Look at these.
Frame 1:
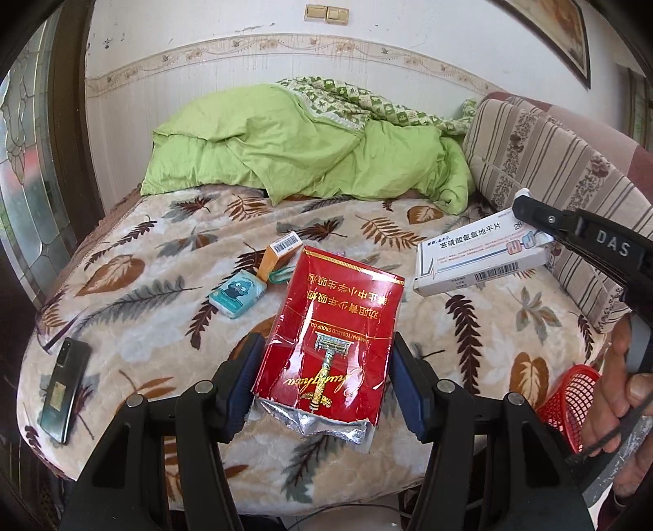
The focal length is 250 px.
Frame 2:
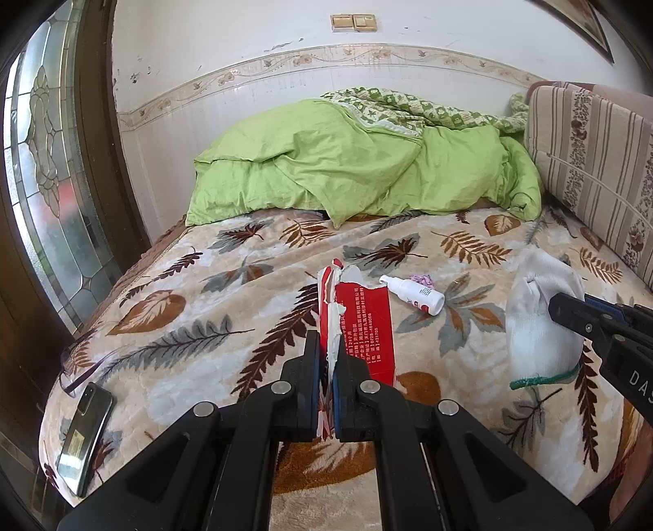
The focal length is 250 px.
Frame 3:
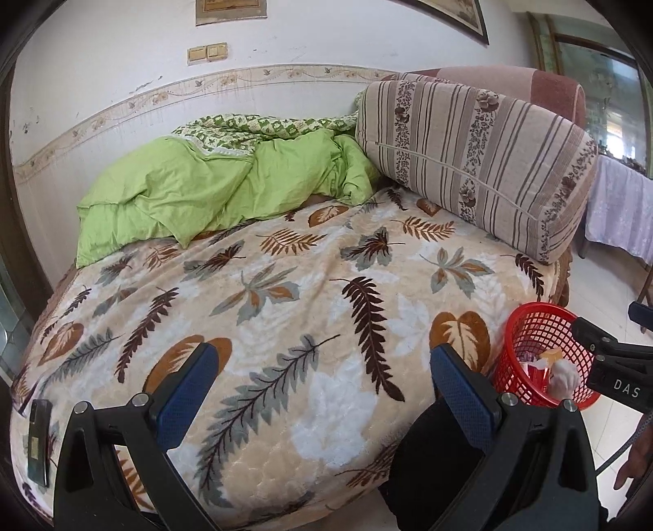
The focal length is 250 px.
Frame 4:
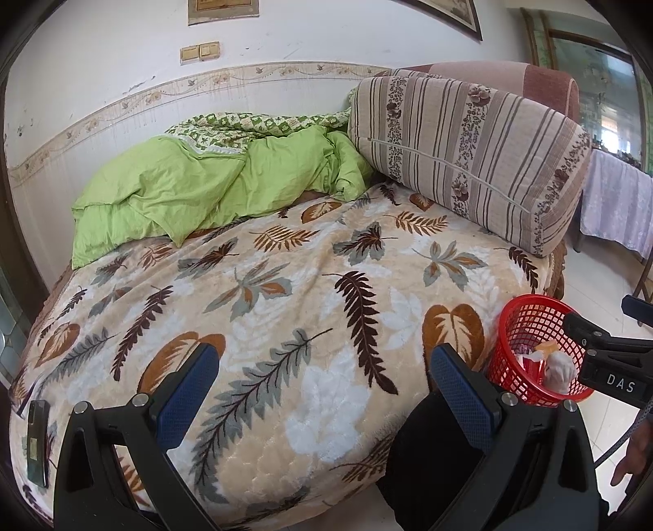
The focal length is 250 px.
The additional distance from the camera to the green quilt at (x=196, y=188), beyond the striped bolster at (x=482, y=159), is 17.5cm.
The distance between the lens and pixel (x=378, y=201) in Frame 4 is 71.8cm.
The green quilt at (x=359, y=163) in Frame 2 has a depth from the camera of 55.9cm.
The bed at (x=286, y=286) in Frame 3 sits 43.7cm from the camera.
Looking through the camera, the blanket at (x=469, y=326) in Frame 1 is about 33.8cm away.
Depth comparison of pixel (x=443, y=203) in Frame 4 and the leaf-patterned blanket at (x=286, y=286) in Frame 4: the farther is pixel (x=443, y=203) in Frame 4.
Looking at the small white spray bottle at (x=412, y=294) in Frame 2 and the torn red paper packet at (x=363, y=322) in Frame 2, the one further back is the small white spray bottle.
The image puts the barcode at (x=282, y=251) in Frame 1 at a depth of 32.0cm.
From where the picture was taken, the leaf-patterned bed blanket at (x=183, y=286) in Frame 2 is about 41.7cm away.
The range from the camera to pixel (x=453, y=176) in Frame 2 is 57.4cm.
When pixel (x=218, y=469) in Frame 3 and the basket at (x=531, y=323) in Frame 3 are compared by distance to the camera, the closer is pixel (x=218, y=469) in Frame 3.
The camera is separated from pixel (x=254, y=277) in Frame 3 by 46.7cm.
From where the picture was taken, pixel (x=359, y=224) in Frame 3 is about 61.5cm away.
